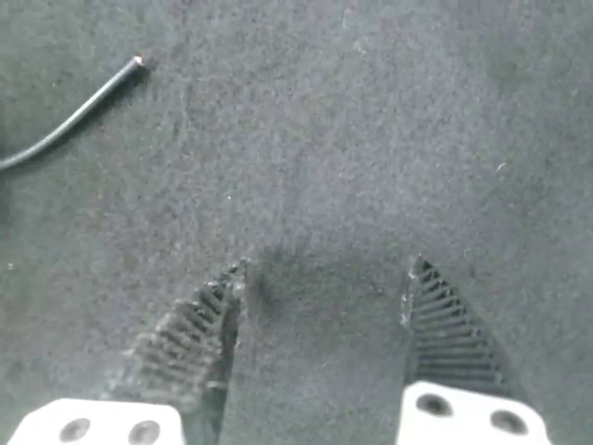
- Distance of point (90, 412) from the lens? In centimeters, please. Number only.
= 7.1
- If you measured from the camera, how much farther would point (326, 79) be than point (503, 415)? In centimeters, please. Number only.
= 5.5
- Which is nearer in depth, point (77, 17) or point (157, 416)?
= point (157, 416)
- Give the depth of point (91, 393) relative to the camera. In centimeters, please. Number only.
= 13.5
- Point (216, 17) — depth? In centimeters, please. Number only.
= 12.0
